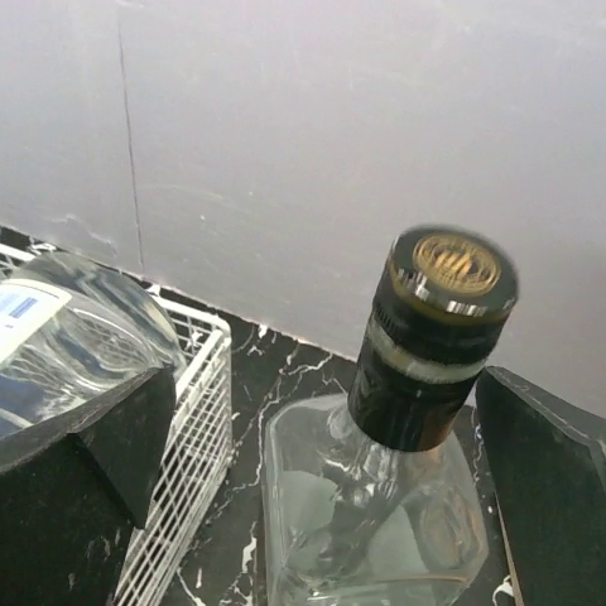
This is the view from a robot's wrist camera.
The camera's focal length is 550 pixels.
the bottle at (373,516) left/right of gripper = right
